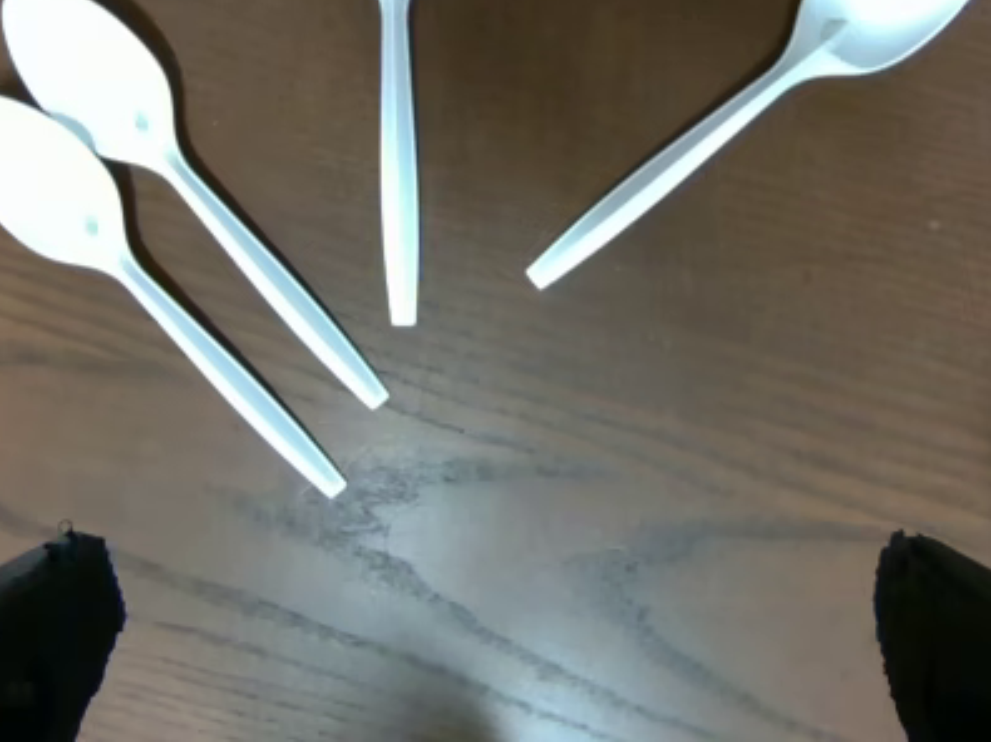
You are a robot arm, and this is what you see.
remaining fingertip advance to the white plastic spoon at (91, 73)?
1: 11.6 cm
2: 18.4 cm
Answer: 2
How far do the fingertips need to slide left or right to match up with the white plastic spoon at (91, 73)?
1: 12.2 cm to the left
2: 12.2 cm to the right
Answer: 1
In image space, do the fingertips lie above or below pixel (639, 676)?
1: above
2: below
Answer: 1
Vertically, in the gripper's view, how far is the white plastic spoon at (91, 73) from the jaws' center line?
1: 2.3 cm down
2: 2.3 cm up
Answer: 2
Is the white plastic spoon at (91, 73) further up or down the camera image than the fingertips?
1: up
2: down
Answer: 1
